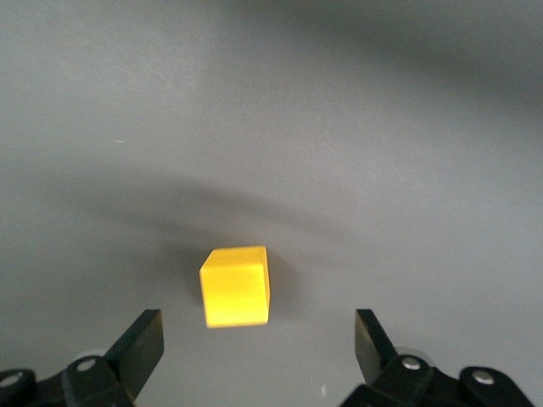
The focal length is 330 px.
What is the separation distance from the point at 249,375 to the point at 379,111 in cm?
28.1

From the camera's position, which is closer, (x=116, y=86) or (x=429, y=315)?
(x=116, y=86)

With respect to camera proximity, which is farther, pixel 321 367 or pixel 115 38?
pixel 321 367

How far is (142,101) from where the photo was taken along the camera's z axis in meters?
0.284

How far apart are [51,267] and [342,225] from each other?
0.906 feet

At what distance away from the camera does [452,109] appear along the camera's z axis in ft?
0.938

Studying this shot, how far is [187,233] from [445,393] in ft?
0.805

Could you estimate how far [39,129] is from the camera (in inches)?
11.30

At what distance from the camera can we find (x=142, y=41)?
276mm

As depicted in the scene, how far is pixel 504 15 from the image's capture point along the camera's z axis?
27.5cm

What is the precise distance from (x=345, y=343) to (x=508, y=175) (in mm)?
218

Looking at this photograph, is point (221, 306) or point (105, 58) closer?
point (221, 306)

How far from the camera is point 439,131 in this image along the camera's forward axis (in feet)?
0.947

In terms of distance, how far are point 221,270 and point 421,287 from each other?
0.633 feet

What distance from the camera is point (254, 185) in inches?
11.64

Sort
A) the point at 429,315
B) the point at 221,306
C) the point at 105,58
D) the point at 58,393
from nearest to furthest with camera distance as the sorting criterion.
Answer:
the point at 58,393
the point at 221,306
the point at 105,58
the point at 429,315

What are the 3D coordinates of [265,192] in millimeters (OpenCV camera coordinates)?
(-8, -11, 297)

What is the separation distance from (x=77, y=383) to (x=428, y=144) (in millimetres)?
295

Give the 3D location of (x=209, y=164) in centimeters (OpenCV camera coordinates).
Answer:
(-5.7, -3.6, 29.2)

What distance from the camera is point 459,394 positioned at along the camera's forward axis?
96mm

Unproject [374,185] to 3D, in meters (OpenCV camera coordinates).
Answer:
(0.091, -0.018, 0.296)

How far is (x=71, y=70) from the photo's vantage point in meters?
0.279

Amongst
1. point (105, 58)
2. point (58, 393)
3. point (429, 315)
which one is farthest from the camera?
point (429, 315)
